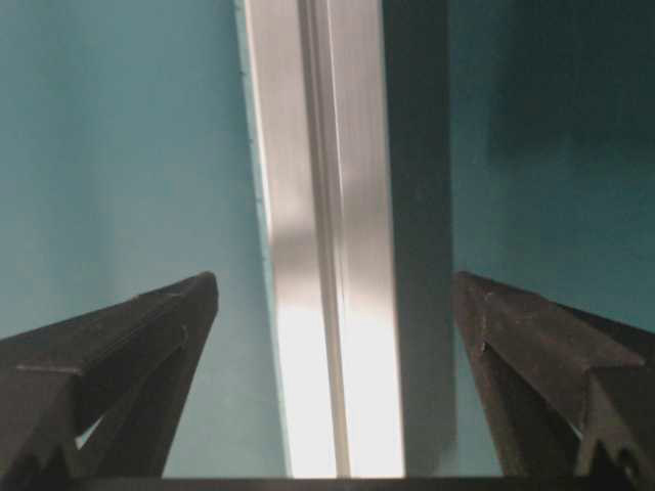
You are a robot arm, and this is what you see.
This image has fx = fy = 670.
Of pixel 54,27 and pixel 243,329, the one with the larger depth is pixel 243,329.
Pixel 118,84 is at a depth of 0.198 meters.
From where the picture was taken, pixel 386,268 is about 0.163 meters away.
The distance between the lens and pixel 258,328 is 0.223 meters.
